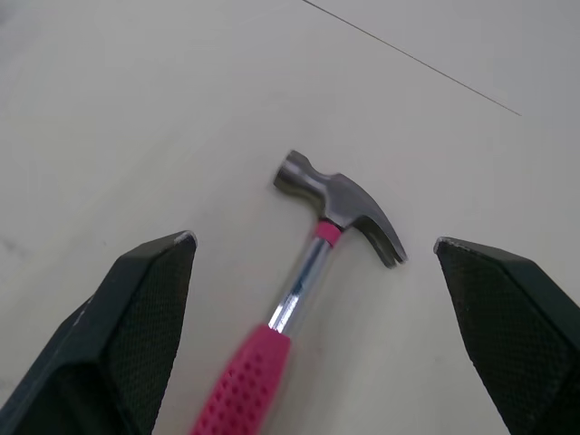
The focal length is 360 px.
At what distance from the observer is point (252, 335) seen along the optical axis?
0.444 ft

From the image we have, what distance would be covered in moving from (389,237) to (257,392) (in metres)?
0.085

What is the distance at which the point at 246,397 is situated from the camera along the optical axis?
0.124 m

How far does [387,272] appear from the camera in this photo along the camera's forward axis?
0.519ft

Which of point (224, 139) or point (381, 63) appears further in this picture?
point (381, 63)

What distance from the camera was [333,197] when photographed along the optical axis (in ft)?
0.518

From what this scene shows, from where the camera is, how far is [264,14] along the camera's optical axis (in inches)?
8.39

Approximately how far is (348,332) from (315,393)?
1.06 inches

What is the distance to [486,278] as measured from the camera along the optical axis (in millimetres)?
77

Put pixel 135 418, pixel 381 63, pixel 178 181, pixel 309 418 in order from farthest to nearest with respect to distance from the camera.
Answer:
pixel 381 63 → pixel 178 181 → pixel 309 418 → pixel 135 418

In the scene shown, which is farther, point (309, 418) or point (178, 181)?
point (178, 181)

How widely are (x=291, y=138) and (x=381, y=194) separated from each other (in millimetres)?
53

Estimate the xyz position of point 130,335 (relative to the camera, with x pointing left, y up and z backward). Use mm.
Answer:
(28, -20, -61)

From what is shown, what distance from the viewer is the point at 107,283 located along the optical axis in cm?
6.5

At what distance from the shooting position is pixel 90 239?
0.142m

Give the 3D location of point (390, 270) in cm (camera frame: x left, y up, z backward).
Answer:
(-4.5, -2.3, -15.9)

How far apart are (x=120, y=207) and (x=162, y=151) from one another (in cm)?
3.2
